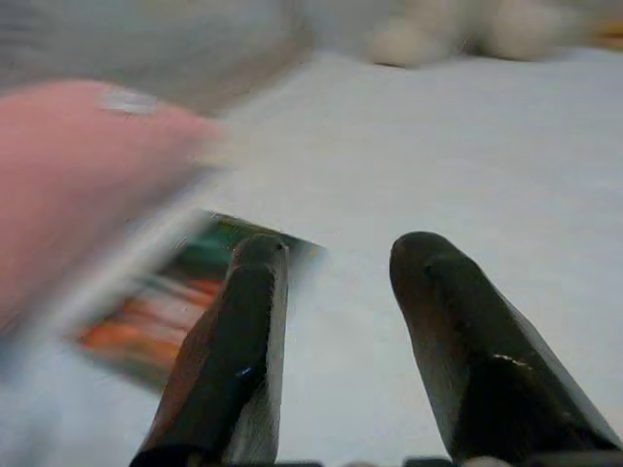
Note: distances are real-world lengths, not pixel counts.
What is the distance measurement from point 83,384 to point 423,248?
32.6cm

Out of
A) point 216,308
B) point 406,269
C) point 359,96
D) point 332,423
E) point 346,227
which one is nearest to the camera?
point 216,308

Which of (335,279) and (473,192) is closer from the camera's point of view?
(335,279)

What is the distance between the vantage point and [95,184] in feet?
1.253

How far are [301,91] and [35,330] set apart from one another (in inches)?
27.61

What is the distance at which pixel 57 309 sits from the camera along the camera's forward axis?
364 mm

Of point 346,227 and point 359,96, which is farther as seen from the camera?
point 359,96

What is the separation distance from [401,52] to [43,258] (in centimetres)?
91.0

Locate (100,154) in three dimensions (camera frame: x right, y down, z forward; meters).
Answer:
(-0.212, -0.077, 0.399)

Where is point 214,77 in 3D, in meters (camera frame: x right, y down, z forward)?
(-0.203, -0.323, 0.835)

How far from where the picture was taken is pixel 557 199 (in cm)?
46.6

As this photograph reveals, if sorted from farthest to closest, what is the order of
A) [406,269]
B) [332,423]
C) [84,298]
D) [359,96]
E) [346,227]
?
[359,96]
[346,227]
[84,298]
[332,423]
[406,269]

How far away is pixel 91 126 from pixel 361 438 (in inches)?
15.54

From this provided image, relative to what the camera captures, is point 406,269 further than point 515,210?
No

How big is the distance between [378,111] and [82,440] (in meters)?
0.692

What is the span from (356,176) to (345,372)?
0.306 meters

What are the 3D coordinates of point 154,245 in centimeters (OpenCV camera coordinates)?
(-16.9, 1.7, 42.9)

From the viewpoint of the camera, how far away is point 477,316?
0.218ft

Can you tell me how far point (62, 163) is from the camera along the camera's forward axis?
0.370m

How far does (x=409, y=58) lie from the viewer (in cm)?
97.5

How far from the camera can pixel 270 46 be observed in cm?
98.5

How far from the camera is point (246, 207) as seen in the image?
0.493 m

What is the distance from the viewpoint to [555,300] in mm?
342
